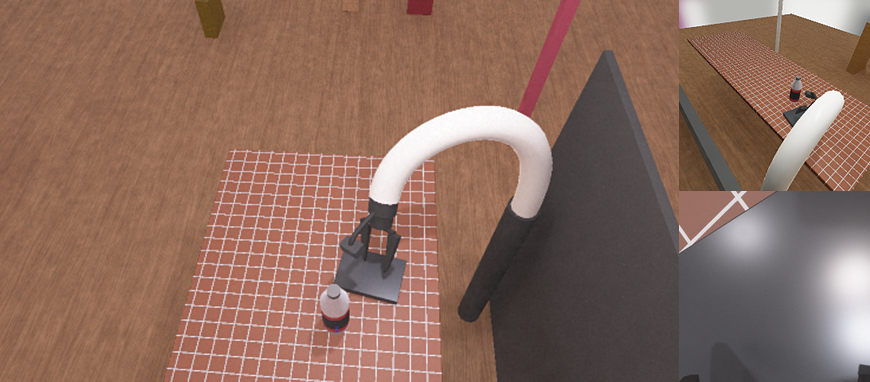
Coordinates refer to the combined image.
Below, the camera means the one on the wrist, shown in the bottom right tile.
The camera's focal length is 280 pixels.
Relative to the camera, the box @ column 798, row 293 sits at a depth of 123 millimetres.
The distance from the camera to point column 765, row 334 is 129 millimetres.
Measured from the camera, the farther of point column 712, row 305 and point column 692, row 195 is point column 692, row 195.
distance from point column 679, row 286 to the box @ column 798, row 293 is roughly 62 millimetres
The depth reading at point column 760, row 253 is 127 millimetres.
